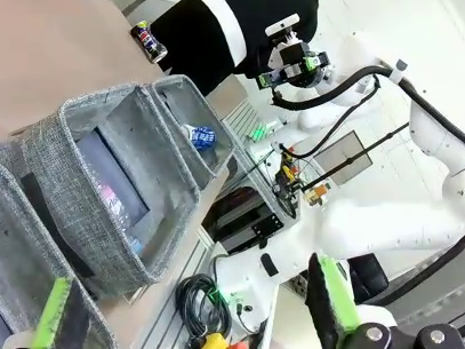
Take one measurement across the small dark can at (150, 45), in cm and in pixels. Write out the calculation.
True size: about 12.1 cm
Edge pixels: (136, 24), (161, 60)
Size in the image = sqrt((161 - 136)^2 + (60 - 24)^2) = 44 px
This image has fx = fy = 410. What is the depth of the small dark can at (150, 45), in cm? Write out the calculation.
Depth = focal length * true size / size in the image = 410 * 12.1 / 44 = 112.8 cm
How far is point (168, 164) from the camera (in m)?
0.676
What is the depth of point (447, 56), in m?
2.669
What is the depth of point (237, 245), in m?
2.098
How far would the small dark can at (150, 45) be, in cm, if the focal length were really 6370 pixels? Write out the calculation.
Depth = focal length * true size / size in the image = 6370 * 12.1 / 44 = 1751.8 cm
